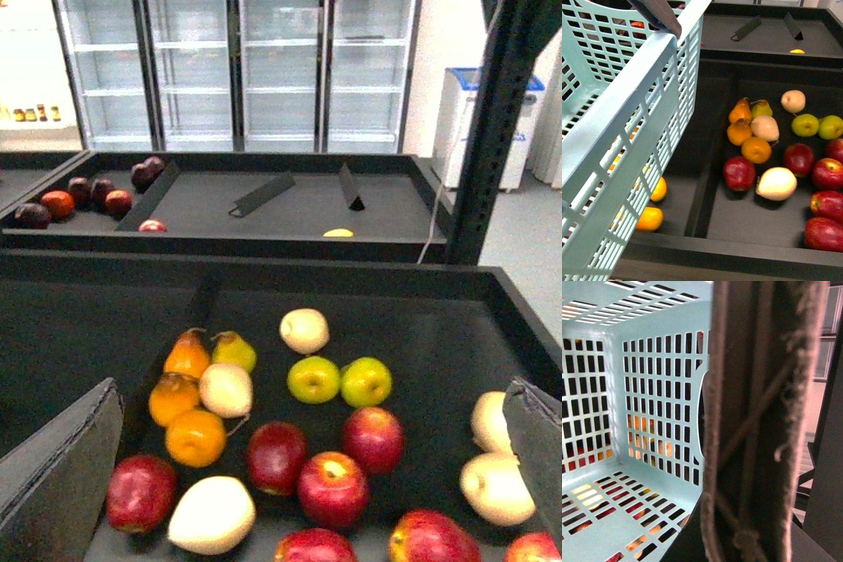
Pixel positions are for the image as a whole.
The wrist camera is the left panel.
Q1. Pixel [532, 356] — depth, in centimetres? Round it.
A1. 77 centimeters

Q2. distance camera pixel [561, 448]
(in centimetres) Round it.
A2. 8 centimeters

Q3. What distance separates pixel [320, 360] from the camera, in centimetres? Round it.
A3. 73 centimeters

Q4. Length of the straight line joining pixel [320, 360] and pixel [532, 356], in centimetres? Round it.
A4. 36 centimeters

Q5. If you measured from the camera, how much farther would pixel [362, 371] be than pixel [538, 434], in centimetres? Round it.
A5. 62 centimeters

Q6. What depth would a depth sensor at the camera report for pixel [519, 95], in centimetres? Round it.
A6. 81 centimeters

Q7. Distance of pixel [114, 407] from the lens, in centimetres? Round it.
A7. 9 centimeters

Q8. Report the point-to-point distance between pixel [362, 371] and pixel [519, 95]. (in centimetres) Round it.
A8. 55 centimeters

